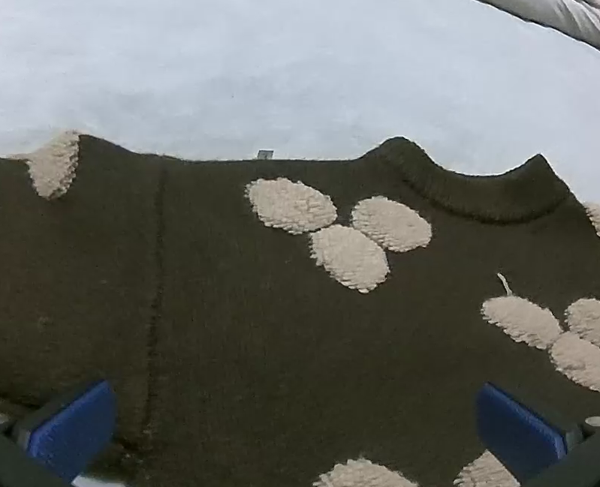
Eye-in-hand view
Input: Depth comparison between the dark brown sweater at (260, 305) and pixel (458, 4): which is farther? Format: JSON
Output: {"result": "pixel (458, 4)"}
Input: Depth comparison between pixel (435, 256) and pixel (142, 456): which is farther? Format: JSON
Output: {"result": "pixel (435, 256)"}
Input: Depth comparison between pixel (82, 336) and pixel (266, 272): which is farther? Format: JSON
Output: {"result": "pixel (266, 272)"}
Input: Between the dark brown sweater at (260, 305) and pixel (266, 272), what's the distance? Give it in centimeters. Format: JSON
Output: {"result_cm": 2.0}
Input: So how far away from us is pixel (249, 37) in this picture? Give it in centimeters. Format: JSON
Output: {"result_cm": 47.8}
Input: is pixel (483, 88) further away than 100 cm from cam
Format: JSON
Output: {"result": false}
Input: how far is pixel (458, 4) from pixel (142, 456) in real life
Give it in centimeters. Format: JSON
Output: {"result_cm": 83.7}
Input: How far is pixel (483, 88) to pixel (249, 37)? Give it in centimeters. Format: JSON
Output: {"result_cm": 24.6}
